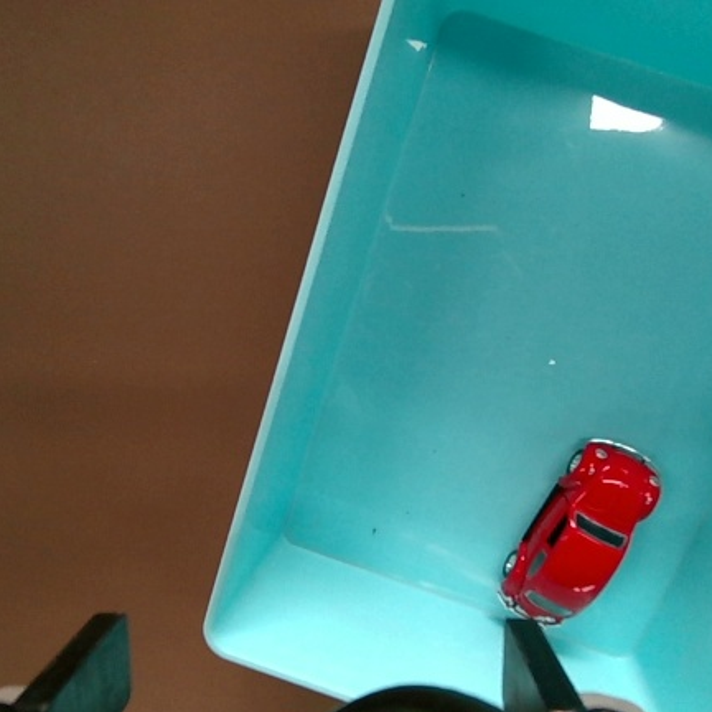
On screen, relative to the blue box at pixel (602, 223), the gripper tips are lower.
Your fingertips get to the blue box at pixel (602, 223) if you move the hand 5.2 inches to the right, 5.1 inches up and 6.7 inches forward.
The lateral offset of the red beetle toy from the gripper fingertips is 4.7 inches to the right.
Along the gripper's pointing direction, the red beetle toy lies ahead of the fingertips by 6.3 inches.
